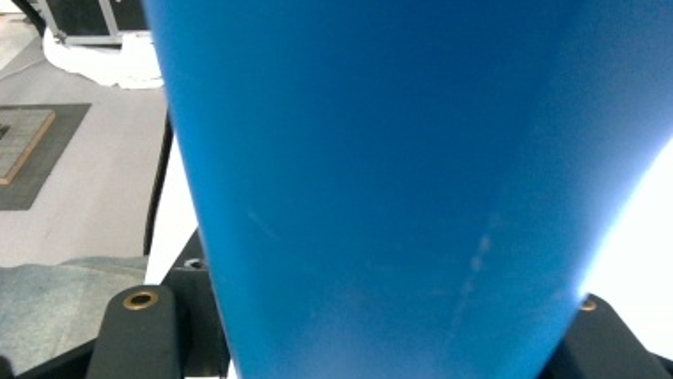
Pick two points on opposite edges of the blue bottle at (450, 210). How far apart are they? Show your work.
Actual size ~ 5.0 cm
Opposite edges: (197, 210), (617, 210)
Apparent size = 617 - 197 = 420 px
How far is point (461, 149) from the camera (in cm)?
3.8
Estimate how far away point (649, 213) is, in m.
0.260
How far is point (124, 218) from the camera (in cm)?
116.5
